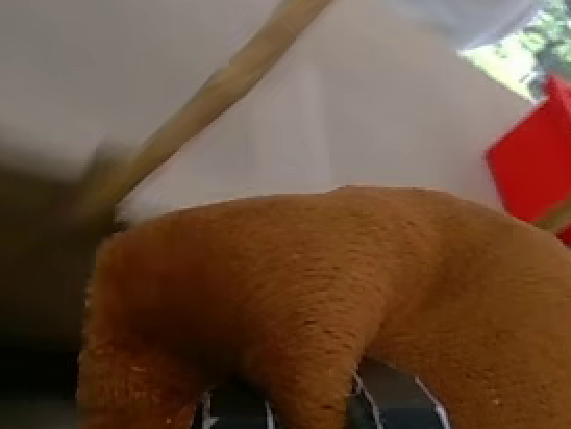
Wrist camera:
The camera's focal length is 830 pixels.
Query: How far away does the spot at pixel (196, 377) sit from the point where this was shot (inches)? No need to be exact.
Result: 4
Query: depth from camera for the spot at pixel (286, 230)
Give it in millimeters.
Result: 100
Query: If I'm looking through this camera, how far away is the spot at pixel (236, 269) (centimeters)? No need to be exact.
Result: 10
